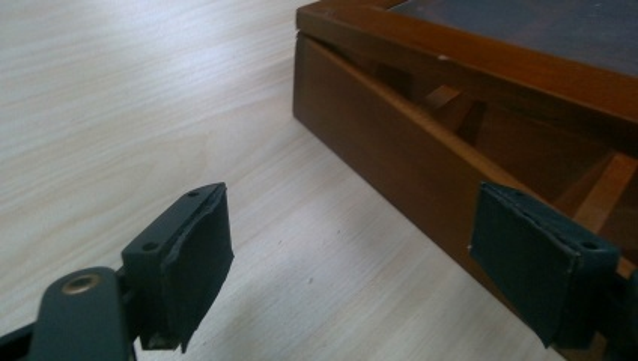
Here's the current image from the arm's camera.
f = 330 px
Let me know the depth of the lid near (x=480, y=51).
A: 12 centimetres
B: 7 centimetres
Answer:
A
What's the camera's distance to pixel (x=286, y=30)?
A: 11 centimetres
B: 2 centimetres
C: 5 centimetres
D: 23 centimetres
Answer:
D
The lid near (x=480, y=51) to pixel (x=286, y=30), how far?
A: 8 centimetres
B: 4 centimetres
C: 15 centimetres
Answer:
C
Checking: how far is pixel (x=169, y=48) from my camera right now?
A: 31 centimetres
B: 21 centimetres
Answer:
B
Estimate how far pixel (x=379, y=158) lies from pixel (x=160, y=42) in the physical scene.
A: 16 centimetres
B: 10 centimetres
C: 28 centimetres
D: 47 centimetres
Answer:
A
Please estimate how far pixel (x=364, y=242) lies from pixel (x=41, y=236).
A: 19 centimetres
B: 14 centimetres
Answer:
B
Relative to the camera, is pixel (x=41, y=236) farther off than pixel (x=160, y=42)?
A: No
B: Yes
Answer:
A
